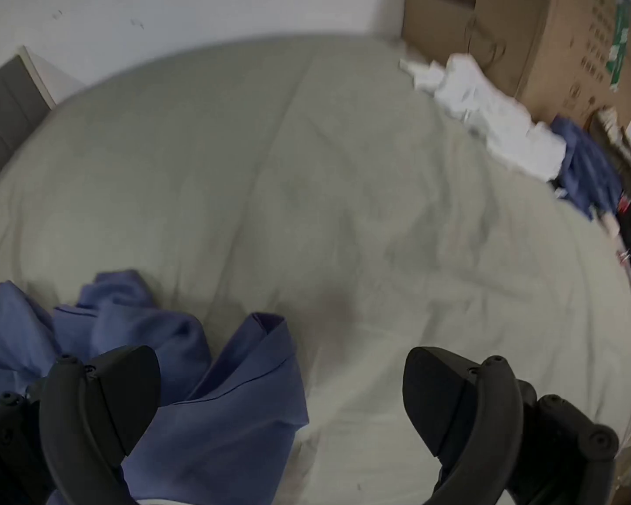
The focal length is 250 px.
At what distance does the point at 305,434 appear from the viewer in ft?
0.448

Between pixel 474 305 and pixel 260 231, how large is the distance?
19.4 centimetres

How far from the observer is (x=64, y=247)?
19.4 cm

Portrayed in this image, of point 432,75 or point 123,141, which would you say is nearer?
point 123,141

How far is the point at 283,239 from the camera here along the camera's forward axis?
20.7 centimetres

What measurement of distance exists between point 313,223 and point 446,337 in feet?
0.474

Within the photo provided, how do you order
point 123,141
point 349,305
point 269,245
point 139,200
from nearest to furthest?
point 349,305 < point 269,245 < point 139,200 < point 123,141

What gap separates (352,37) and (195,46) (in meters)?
0.540

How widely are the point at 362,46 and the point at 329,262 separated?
0.657 metres

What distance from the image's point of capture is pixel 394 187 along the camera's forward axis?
0.789ft

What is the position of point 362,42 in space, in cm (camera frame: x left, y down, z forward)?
(-15.9, -59.3, 54.3)

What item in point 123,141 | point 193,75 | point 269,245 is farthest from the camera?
point 193,75

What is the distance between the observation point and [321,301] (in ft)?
0.597

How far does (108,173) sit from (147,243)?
0.561 feet

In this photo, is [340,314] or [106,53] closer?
[340,314]

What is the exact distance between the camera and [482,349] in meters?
0.164

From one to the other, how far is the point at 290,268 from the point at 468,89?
1.432 ft

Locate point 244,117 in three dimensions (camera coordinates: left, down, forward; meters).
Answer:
(0.095, -0.188, 0.303)

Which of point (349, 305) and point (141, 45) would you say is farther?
point (141, 45)

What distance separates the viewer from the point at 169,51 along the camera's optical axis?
58.6cm

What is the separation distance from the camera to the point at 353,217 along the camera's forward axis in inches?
8.67

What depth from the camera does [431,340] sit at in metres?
0.169

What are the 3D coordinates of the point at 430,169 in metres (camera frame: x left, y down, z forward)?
(-0.133, -0.092, 0.258)
